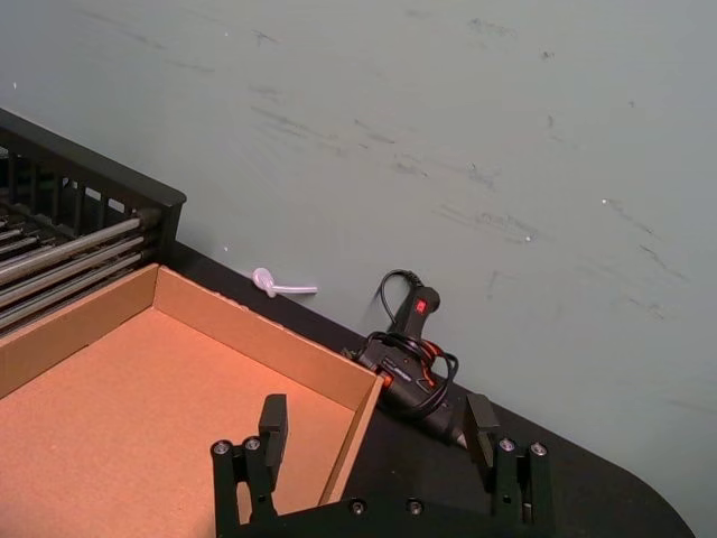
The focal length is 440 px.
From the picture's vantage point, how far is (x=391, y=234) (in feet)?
1.312

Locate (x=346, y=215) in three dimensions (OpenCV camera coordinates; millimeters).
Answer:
(-13, -55, 408)

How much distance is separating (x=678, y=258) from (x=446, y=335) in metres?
0.195

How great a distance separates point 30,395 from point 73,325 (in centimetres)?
4.6

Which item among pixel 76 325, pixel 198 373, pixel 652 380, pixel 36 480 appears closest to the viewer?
pixel 36 480

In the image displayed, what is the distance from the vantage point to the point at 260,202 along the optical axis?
43.2cm

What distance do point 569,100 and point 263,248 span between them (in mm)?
300

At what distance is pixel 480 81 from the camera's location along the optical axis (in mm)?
335

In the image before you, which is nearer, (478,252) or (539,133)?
(539,133)

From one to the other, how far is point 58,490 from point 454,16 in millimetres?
389

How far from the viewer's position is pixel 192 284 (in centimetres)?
34.5

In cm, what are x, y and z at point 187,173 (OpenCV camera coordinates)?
(-17.7, -10.5, 44.8)

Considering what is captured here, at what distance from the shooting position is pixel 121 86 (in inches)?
17.25

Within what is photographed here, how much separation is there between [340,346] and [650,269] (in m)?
0.264

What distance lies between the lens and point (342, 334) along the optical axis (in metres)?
0.425

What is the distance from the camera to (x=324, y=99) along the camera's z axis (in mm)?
378

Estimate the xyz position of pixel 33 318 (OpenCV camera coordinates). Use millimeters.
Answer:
(-199, 26, 265)

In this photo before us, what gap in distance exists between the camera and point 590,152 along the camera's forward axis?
0.328 m

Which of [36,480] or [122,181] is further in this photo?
[122,181]

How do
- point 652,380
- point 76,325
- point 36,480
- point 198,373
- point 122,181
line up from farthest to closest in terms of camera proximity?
point 652,380 > point 122,181 > point 198,373 > point 76,325 > point 36,480

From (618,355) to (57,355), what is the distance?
426 mm

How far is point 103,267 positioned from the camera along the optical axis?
1.012 ft

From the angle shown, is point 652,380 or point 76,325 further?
point 652,380
